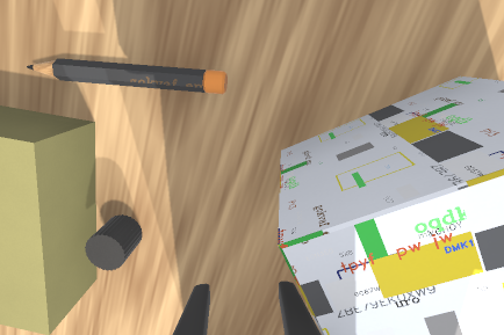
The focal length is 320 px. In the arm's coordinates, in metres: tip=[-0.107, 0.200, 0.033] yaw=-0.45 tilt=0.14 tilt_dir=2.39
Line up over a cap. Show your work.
Cap: at (114, 242)
Going straight down, the gripper lands at: (259, 199)
Error right in the picture ≈ -0.069 m
Error up in the picture ≈ -0.016 m
Picture right, in the arm's axes = (cos(yaw), sin(yaw)) = (cos(-0.45), sin(-0.45)) = (0.900, -0.435)
Picture up, in the arm's axes = (-sin(yaw), cos(yaw)) = (0.435, 0.900)
Move = error right · picture right + error up · picture up = -0.069 · (0.900, -0.435) + (-0.016) · (0.435, 0.900) = (-0.069, 0.016) m
Target = tip + move = (-0.107, 0.200) + (-0.069, 0.016) = (-0.176, 0.216) m
Distance to move = √((-0.069)² + 0.016²) = 0.071 m
Lined up to begin with (within 0.02 m)? 0.071 ≥ 0.02, so no
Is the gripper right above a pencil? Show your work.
Pencil: at (135, 75)
Going straight down, the gripper lands at: (259, 199)
Error right in the picture ≈ -0.053 m
Error up in the picture ≈ 0.062 m
Picture right, in the arm's axes = (cos(yaw), sin(yaw)) = (cos(-0.45), sin(-0.45)) = (0.900, -0.435)
Picture up, in the arm's axes = (-sin(yaw), cos(yaw)) = (0.435, 0.900)
Move = error right · picture right + error up · picture up = -0.053 · (0.900, -0.435) + 0.062 · (0.435, 0.900) = (-0.021, 0.079) m
Target = tip + move = (-0.107, 0.200) + (-0.021, 0.079) = (-0.128, 0.279) m
Distance to move = √((-0.021)² + 0.079²) = 0.082 m
Lined up (within 0.02 m)? 0.082 ≥ 0.02, so no
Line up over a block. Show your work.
Block: at (16, 215)
Going straight down, the gripper lands at: (259, 199)
Error right in the picture ≈ -0.097 m
Error up in the picture ≈ 0.010 m (measured in the arm's xy plane; from this camera angle, the point appears below the landing spot)
Picture right, in the arm's axes = (cos(yaw), sin(yaw)) = (cos(-0.45), sin(-0.45)) = (0.900, -0.435)
Picture up, in the arm's axes = (-sin(yaw), cos(yaw)) = (0.435, 0.900)
Move = error right · picture right + error up · picture up = -0.097 · (0.900, -0.435) + 0.010 · (0.435, 0.900) = (-0.083, 0.051) m
Target = tip + move = (-0.107, 0.200) + (-0.083, 0.051) = (-0.190, 0.251) m
Distance to move = √((-0.083)² + 0.051²) = 0.097 m
Lined up to begin with (within 0.02 m)? 0.097 ≥ 0.02, so no
